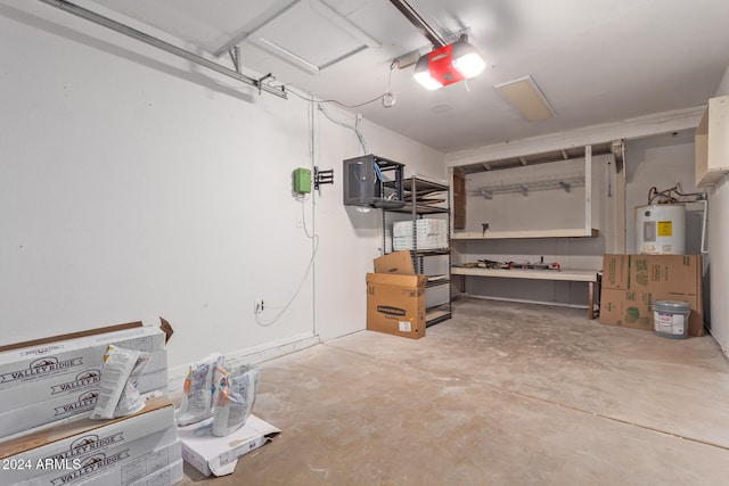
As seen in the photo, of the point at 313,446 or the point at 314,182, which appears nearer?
the point at 313,446

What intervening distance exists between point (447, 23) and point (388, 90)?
1.07 m

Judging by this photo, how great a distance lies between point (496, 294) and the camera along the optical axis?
5918 mm

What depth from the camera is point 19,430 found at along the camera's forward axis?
1313 millimetres

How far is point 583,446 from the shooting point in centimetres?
169

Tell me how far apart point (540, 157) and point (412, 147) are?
201 cm

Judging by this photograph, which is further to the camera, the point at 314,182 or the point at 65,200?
the point at 314,182

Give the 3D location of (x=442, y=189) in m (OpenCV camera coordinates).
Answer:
(1.04, -0.71, 4.58)

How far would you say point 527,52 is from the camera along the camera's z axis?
269cm

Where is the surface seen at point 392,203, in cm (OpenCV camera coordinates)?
(32, -45, 388)

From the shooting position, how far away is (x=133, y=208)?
7.38 ft

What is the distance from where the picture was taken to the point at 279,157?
10.3 feet

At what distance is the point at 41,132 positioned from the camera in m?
1.91

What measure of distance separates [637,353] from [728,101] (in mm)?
2103

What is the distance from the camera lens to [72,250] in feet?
6.57

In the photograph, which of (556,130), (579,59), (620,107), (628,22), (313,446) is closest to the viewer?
(313,446)

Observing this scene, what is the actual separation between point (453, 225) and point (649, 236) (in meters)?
2.53

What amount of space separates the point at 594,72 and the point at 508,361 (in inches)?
103

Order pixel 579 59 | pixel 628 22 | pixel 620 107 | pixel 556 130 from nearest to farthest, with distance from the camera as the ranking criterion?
pixel 628 22 < pixel 579 59 < pixel 620 107 < pixel 556 130

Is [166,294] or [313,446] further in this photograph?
[166,294]

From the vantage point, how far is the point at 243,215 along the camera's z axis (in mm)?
2855

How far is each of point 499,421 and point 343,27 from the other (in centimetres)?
266

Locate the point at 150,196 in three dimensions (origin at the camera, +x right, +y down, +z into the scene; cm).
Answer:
(-145, -32, 233)
